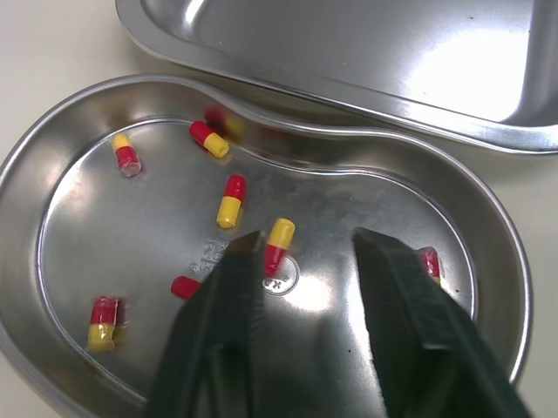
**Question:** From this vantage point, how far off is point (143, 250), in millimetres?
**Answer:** From the lens, point (143, 250) is about 129 mm away.

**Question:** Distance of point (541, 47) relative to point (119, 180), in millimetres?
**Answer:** From point (119, 180) to point (541, 47) it is 191 mm.

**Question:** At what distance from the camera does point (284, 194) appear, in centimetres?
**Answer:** From the viewpoint of this photo, point (284, 194) is 13.3 cm away.

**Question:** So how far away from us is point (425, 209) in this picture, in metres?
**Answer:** Point (425, 209) is at a depth of 0.125 m.

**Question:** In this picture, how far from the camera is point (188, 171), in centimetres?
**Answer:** In camera coordinates, point (188, 171) has a depth of 13.9 cm.

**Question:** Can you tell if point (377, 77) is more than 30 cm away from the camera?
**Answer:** no

